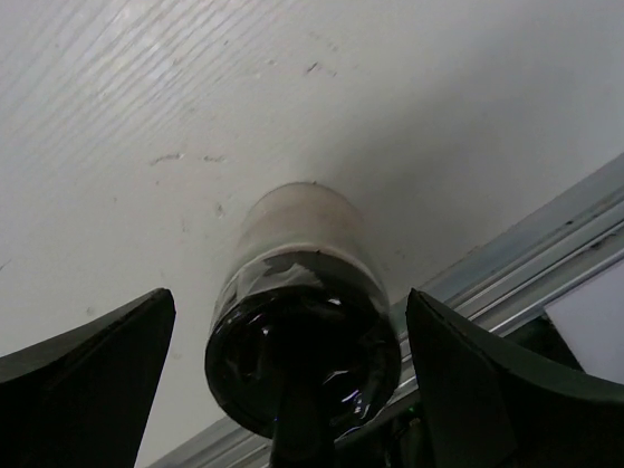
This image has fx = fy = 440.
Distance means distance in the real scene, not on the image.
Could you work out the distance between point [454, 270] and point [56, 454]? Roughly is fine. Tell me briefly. approx 21 cm
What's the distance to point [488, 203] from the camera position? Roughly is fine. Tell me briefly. Depth: 23 cm.
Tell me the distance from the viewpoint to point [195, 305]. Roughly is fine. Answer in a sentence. That's 25 cm.
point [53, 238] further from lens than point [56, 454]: Yep
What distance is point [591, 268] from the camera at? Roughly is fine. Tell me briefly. Estimated at 25 cm.
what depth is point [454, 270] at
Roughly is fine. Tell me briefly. Looks like 25 cm.
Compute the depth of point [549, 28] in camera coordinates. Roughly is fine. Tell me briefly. Estimated at 20 cm.
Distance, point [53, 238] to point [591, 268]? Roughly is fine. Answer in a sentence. It comes to 30 cm.
